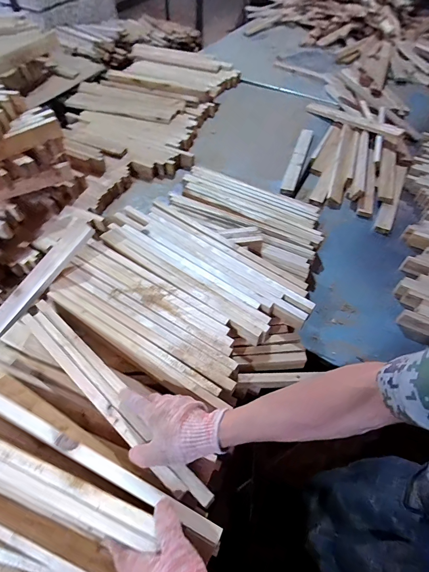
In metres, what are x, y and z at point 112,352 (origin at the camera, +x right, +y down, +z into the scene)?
(-0.218, 0.142, 0.653)

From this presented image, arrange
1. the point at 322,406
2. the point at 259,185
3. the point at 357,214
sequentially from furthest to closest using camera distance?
the point at 259,185 > the point at 357,214 > the point at 322,406

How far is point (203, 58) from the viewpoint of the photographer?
62.73 inches

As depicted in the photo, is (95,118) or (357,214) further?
(95,118)

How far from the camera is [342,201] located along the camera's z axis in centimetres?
111.0

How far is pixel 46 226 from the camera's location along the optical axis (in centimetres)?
93.9

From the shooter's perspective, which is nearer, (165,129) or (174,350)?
(174,350)

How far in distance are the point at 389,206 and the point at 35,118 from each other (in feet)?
3.826

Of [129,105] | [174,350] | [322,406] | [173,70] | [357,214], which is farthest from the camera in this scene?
[173,70]

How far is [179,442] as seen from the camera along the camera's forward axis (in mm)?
426

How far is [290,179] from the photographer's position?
45.40 inches

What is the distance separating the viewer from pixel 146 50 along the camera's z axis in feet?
5.717

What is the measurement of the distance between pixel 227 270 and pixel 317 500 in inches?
23.13

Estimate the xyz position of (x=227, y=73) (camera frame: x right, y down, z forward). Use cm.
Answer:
(6.9, -109.9, 158.8)

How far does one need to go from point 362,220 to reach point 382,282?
10.21 inches

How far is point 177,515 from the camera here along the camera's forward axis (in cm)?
40.3

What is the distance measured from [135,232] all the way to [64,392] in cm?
41.8

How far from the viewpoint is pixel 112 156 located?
3.728 feet

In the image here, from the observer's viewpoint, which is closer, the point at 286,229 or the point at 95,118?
the point at 286,229

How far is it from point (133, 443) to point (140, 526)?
0.108 m

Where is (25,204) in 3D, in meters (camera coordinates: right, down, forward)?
(-0.572, -0.249, 0.934)

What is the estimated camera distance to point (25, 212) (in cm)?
94.2

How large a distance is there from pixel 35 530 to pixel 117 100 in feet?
5.040
